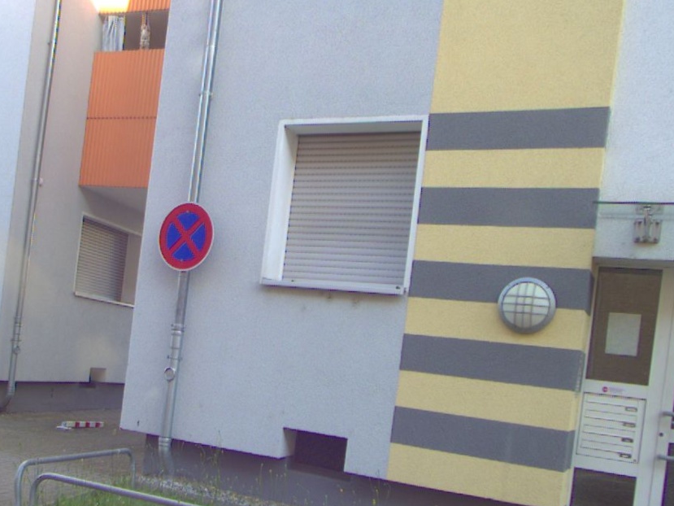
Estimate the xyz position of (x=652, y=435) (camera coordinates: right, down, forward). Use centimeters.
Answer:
(225, 130, 621)

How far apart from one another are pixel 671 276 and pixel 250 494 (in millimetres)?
3637

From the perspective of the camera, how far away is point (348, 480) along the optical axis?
6.70m

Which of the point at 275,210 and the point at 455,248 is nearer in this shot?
the point at 455,248

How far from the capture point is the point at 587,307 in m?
6.06

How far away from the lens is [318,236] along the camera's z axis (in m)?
7.18

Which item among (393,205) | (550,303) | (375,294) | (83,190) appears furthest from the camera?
(83,190)

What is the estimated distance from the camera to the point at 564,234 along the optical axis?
620 centimetres

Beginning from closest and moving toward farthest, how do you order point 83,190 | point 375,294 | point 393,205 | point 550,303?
point 550,303, point 375,294, point 393,205, point 83,190

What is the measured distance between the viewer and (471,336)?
6.32m

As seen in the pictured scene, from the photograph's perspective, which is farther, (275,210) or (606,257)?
(275,210)

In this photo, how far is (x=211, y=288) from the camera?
7.12 m

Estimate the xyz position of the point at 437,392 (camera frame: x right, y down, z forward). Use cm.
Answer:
(76, 104, 635)

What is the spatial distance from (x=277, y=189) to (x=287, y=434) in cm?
202

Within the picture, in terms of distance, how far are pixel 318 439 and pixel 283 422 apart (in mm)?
400

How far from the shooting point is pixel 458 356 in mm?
6306

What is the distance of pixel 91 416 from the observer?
1292 cm

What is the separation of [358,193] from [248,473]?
2.53 metres

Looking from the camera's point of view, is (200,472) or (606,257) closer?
(606,257)

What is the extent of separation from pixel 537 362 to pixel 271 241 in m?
2.36

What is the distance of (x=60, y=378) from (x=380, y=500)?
26.2 ft

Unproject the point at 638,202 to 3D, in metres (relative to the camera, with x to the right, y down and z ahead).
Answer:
(2.05, -0.30, 6.15)

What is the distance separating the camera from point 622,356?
6.38 m
